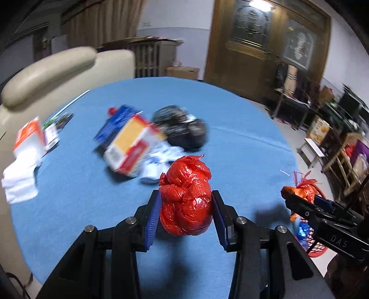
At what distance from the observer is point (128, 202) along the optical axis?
0.19 metres

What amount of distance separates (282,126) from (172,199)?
228.4 cm

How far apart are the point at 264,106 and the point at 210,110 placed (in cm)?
241.4

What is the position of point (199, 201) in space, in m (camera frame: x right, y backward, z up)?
(0.012, -0.104, -0.034)

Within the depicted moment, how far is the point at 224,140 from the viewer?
0.31m

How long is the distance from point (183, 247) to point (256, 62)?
2.72 meters

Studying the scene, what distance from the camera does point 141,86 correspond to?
0.54 meters

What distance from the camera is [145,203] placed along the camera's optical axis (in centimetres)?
19.3

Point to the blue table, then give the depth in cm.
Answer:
[242, 147], 30.3 cm

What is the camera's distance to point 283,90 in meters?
1.52

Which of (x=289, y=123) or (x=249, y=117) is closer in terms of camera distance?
(x=249, y=117)

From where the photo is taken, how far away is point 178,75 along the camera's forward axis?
194.2cm

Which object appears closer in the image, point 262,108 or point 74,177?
point 74,177

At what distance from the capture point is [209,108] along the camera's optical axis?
1.408 feet

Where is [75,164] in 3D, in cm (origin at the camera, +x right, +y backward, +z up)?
(-21.9, -22.5, -1.3)

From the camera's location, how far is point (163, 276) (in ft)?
0.41

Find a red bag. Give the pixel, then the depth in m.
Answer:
(186,198), 0.106 m

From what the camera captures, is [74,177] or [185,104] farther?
[185,104]

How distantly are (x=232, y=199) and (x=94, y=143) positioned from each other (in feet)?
0.98
